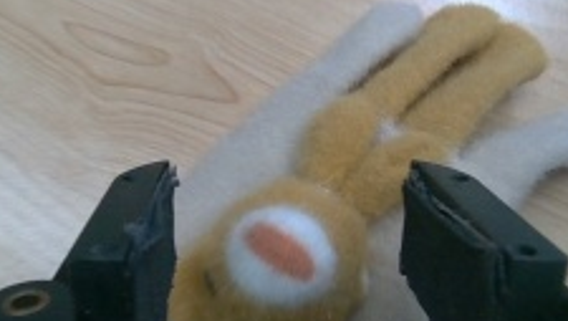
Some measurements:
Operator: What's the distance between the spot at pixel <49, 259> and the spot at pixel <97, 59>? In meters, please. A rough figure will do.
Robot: about 0.07 meters
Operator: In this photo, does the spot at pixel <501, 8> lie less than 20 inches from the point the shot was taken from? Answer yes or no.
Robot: yes
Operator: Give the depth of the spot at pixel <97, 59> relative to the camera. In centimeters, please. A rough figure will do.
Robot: about 17 centimeters
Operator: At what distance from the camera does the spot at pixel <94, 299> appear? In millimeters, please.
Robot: about 69 millimeters
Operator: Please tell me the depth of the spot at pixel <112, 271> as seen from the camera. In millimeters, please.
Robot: about 69 millimeters
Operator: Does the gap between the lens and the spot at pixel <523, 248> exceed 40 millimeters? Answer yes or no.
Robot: yes
